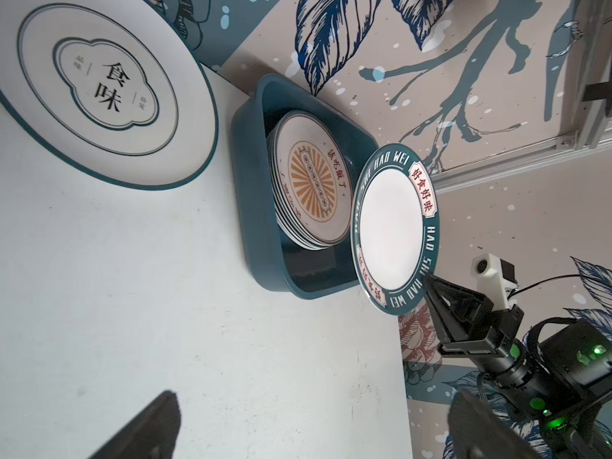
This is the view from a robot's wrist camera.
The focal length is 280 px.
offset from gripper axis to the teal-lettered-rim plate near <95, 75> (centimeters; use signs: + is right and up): -18, 10
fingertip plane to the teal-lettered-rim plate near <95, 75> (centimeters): 21
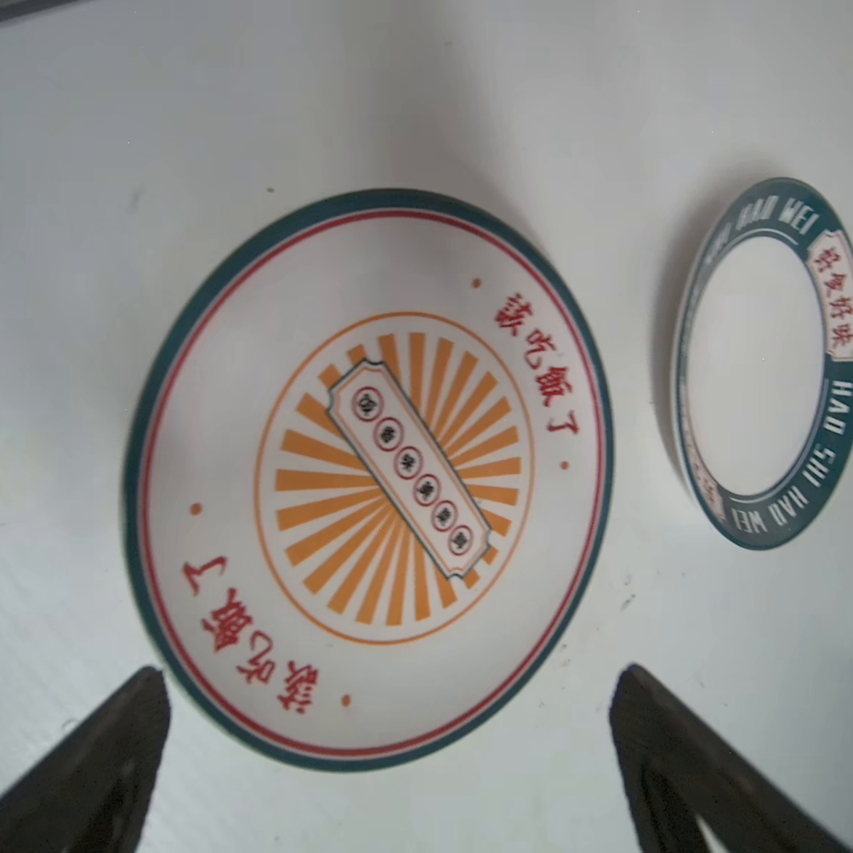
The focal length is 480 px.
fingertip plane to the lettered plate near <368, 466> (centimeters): 8
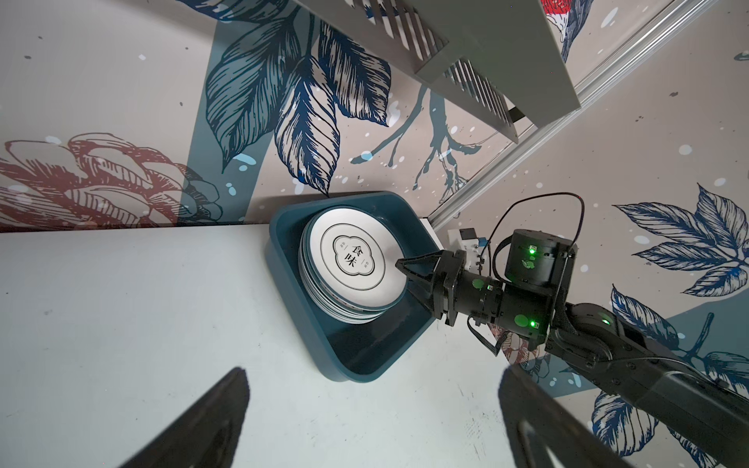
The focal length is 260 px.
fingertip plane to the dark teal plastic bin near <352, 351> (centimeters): 21
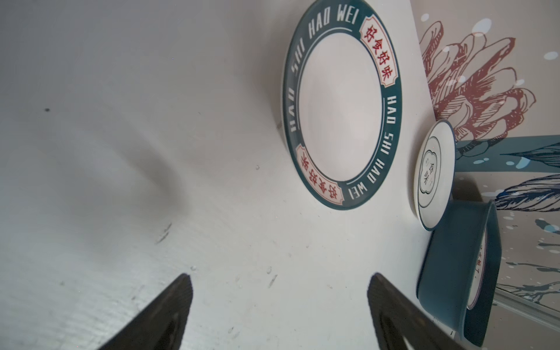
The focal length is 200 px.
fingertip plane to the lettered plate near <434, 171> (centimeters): 26
